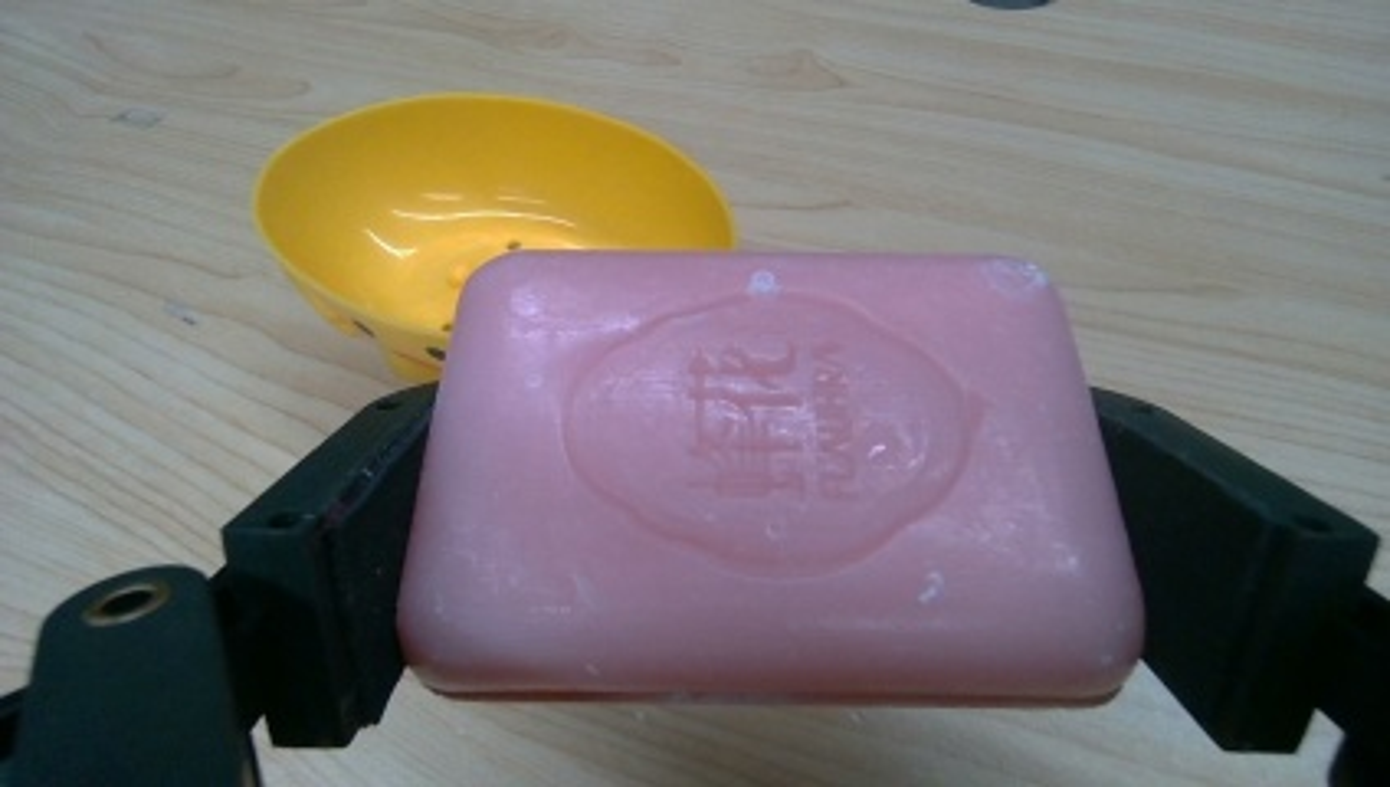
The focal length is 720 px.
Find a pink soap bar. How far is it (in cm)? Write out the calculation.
Location: (772, 493)
Opposite edges: (422, 472), (1111, 482)
Size in the image = sqrt((1111 - 422)**2 + (482 - 472)**2) = 689 px
Real size ~ 7.3 cm
Distance from the camera = focal length * real size / size in the image = 720 * 7.3 / 689 = 7.6 cm
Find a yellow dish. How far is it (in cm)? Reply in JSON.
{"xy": [496, 204], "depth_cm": 20.3}
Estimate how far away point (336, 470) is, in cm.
7.1
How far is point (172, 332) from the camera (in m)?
0.23
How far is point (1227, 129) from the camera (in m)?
0.24
